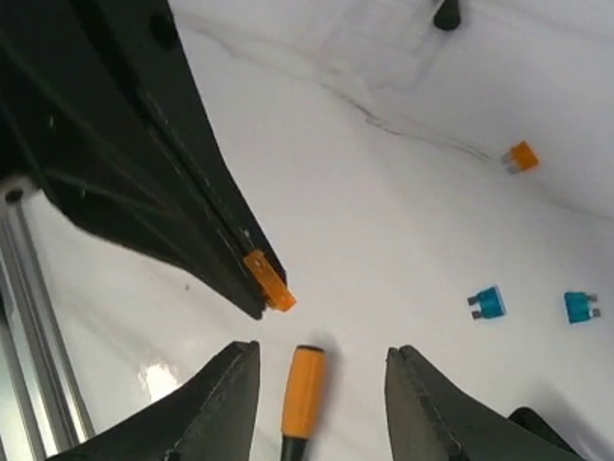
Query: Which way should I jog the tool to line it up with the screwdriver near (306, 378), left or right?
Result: left
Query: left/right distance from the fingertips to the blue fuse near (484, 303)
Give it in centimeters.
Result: 10.0cm to the right, approximately.
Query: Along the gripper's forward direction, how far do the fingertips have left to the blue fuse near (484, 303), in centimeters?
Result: About 14.7cm along the axis.
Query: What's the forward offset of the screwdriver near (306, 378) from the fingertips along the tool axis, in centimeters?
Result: The screwdriver near (306, 378) is 10.6cm ahead.
